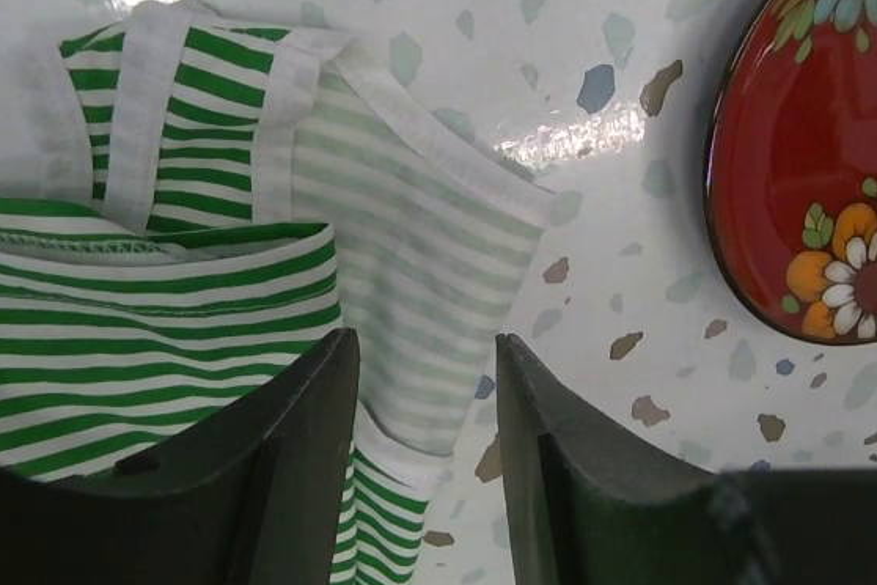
(1) you're the gripper. is the dark red flowered plate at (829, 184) less than 30 centimetres from your fingertips?
1) No 2) Yes
Solution: 2
(2) Left of the end effector or right of it, where's the green-white striped cloth at (263, 126)?
1) right 2) left
Solution: 2
(3) Camera-to-green-white striped cloth at (263, 126) range?
1) 16.4 centimetres 2) 25.7 centimetres 3) 40.2 centimetres 4) 10.5 centimetres
Solution: 1
